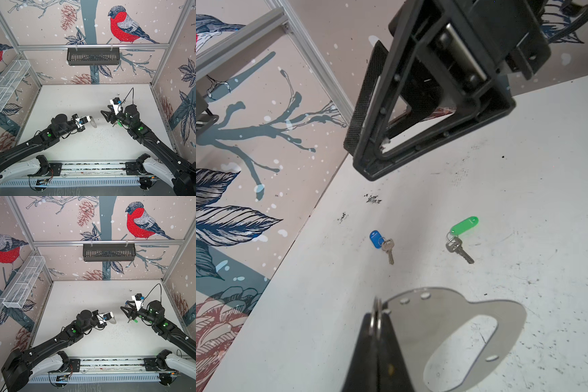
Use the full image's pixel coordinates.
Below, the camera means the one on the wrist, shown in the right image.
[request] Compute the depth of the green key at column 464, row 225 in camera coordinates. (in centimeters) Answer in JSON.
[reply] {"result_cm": 39.3}
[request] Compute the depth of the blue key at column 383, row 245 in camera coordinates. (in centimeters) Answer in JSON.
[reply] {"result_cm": 45.0}
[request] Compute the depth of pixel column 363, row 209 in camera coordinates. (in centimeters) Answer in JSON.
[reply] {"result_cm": 55.6}
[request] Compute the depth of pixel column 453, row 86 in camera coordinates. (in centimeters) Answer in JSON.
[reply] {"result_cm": 11.0}
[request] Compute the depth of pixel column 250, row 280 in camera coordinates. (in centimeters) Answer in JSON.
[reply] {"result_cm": 55.4}
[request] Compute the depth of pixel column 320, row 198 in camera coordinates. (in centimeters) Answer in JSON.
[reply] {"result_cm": 74.4}
